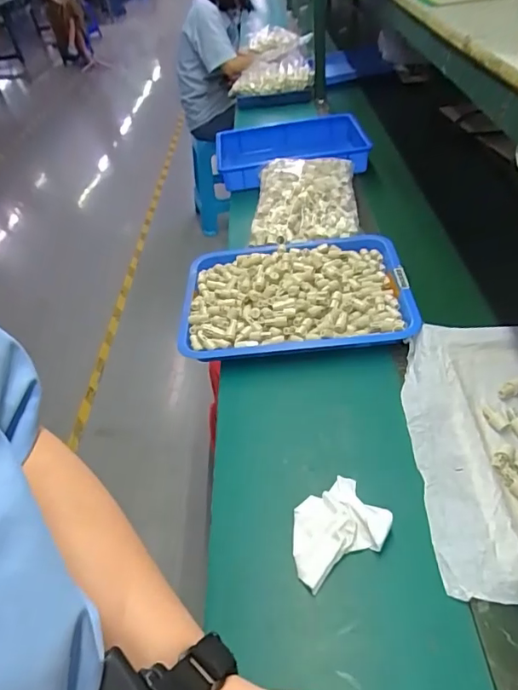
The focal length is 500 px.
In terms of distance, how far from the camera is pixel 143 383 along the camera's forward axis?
2092mm

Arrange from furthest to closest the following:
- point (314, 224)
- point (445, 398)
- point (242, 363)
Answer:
point (314, 224) > point (242, 363) > point (445, 398)

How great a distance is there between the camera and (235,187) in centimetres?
145.6

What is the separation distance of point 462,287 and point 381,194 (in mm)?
389

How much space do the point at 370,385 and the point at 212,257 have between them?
0.498 m

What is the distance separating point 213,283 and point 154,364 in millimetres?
1180

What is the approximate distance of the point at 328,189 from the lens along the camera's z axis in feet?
3.704

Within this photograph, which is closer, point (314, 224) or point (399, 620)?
point (399, 620)

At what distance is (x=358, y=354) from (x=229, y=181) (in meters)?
0.846

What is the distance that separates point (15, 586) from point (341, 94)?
2418 mm

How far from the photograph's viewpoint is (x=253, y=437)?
0.762m

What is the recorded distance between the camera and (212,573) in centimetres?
61.9

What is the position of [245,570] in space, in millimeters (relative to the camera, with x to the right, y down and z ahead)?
(-16, 281, 619)

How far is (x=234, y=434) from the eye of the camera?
76.6cm

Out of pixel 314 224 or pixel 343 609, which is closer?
pixel 343 609

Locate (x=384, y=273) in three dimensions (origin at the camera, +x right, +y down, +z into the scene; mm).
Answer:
(255, -146, 1006)

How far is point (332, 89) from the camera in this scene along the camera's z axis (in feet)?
7.208

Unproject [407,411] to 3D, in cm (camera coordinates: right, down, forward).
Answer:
(22.4, 10.0, 74.8)

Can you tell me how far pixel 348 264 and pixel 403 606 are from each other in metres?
0.666

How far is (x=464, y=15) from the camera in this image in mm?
721

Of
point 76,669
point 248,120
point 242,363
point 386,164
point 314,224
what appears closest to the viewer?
point 76,669

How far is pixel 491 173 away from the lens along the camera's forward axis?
1492 millimetres

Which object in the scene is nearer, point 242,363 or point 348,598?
point 348,598
